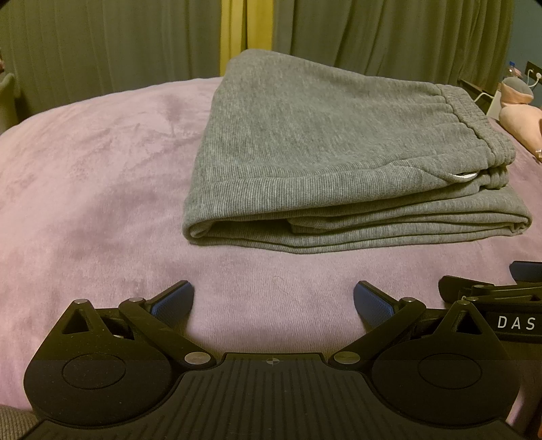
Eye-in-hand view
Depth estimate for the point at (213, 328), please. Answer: From the viewpoint of this photo, the point at (213, 328) is 0.124 metres away.
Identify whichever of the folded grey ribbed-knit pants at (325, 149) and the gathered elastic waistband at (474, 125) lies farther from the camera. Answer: Of the folded grey ribbed-knit pants at (325, 149) and the gathered elastic waistband at (474, 125), the more remote from the camera is the gathered elastic waistband.
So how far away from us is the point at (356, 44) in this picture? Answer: The camera's distance to the point at (356, 44) comes out to 0.879 metres.
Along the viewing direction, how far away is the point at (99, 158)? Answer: The camera is separated from the point at (99, 158) by 0.210 metres.
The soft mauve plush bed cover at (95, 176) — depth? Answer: The camera's distance to the soft mauve plush bed cover at (95, 176) comes out to 0.191 metres.
